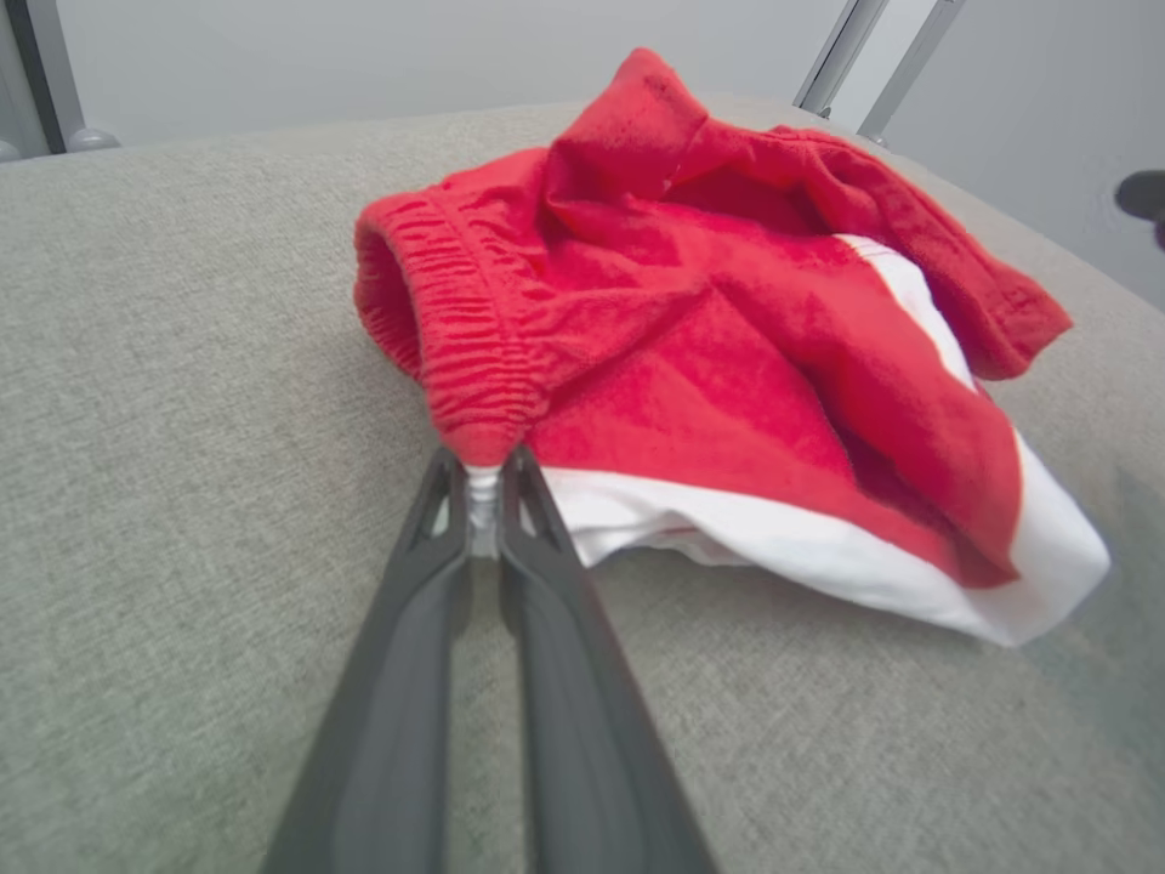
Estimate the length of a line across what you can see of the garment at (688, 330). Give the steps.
Actual size ≈ 15.9 cm
Endpoints: (465, 172), (1075, 604)
Apparent size = sqrt((1075 - 465)^2 + (604 - 172)^2) = 747 px
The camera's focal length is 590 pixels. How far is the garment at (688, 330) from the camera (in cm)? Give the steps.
Distance from the camera = focal length * actual size / apparent size = 590 * 15.9 / 747 = 12.6 cm
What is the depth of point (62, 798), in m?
0.09
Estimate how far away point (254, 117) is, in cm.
52.3
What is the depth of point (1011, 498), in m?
0.11
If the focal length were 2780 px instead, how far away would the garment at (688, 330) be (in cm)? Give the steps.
Distance from the camera = focal length * actual size / apparent size = 2780 * 15.9 / 747 = 59.2 cm
